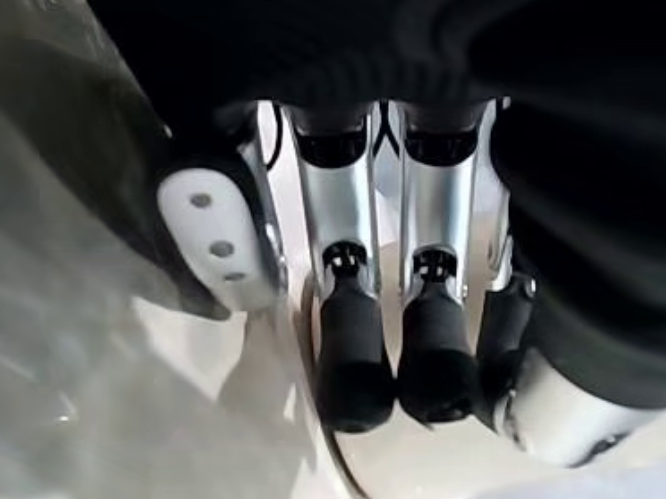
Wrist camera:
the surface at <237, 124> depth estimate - 8.7 cm
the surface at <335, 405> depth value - 11.9 cm
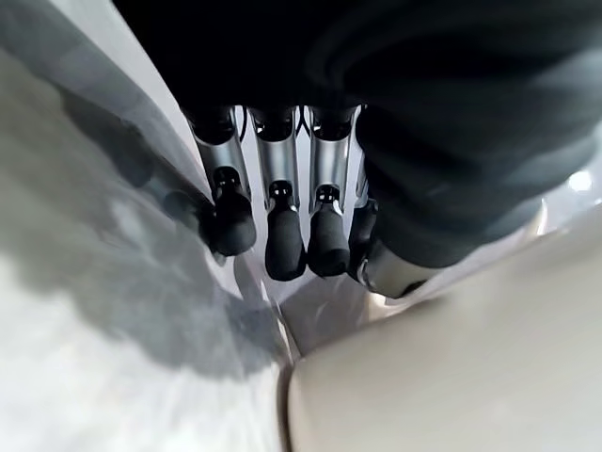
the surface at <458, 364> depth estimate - 11.9 cm
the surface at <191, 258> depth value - 9.0 cm
